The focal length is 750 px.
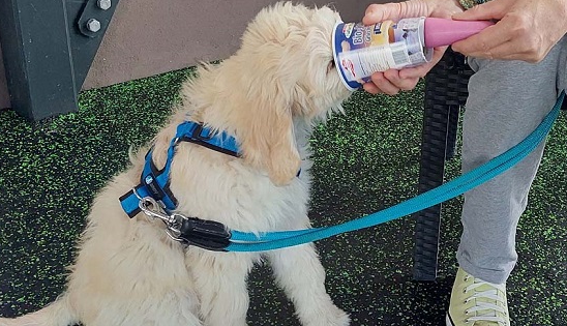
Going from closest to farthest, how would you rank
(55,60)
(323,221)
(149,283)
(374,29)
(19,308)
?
1. (374,29)
2. (149,283)
3. (19,308)
4. (323,221)
5. (55,60)

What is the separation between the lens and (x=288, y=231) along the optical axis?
4.27 feet

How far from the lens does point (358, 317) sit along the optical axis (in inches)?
59.2

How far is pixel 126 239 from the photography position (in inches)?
49.4

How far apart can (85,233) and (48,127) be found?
2.87ft

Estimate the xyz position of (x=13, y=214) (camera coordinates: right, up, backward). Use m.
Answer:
(-0.66, -0.13, -1.80)

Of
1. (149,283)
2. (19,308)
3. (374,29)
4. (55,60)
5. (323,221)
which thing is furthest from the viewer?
(55,60)

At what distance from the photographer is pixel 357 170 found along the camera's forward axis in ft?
6.59

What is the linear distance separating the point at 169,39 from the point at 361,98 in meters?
0.67

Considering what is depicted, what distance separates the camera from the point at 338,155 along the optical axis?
2.08 metres

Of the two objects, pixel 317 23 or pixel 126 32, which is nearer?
pixel 317 23

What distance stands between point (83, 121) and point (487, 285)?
131cm

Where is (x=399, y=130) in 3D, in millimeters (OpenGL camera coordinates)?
(338, 93, -2204)

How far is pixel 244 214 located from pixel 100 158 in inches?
37.3

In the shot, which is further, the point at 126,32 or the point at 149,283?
the point at 126,32

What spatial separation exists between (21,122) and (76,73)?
0.23 metres

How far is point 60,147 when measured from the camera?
2.09 metres

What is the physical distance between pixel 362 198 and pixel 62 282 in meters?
0.76

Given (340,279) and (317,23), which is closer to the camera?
(317,23)

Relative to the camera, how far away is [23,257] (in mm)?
1660

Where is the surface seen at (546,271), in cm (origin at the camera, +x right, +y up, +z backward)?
(56, -23, -163)

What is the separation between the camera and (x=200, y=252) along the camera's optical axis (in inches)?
49.2

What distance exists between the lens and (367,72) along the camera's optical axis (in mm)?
1070
